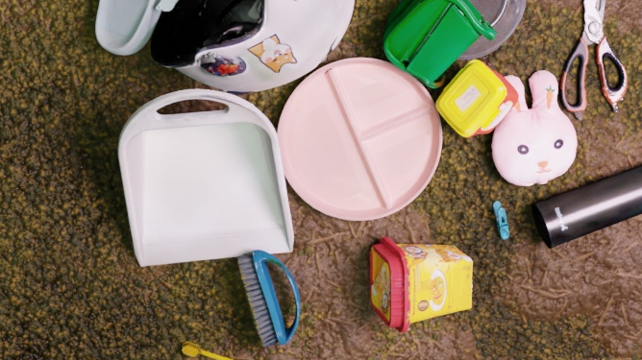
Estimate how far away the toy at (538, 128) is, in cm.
123.6
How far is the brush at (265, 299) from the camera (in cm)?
124.0
